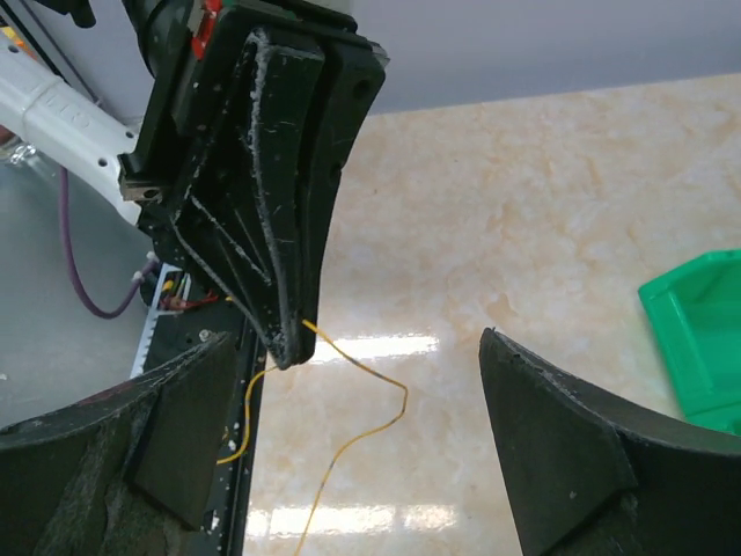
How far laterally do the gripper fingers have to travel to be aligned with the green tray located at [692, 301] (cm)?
right by 30.8 cm
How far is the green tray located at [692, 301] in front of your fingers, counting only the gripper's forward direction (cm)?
17.6 cm
